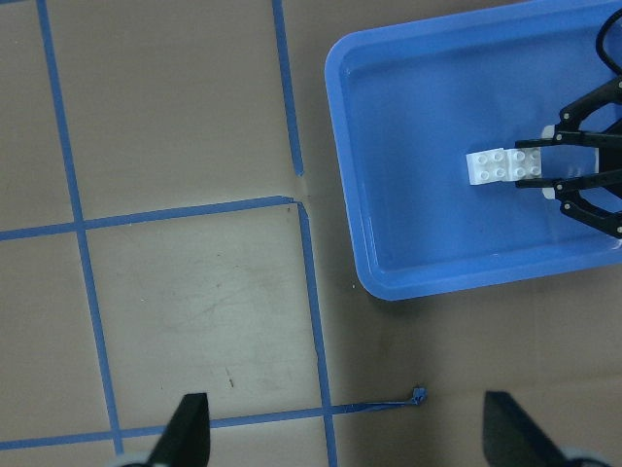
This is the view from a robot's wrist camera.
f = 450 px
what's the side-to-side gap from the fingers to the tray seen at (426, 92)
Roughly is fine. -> Right: 4 inches
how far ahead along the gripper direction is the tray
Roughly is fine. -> 13 inches
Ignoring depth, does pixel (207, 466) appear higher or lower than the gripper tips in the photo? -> Lower
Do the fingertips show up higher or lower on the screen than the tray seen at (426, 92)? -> Lower
